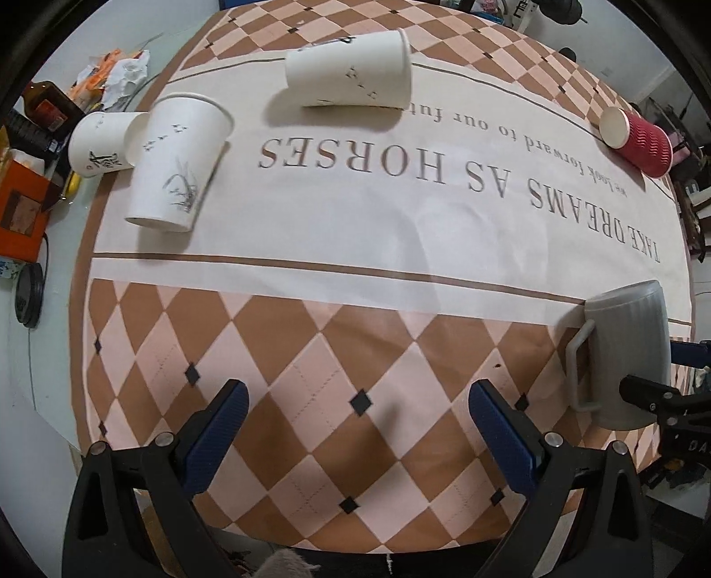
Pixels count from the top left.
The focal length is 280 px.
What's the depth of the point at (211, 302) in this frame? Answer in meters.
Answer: 0.214 meters.
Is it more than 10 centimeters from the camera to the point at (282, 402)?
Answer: Yep.
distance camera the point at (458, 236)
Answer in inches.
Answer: 8.9 inches.
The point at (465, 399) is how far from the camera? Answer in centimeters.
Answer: 20.4 centimeters.
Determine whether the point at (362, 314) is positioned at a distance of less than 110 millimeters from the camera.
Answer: Nope.
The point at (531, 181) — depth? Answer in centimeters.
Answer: 23.3 centimeters.
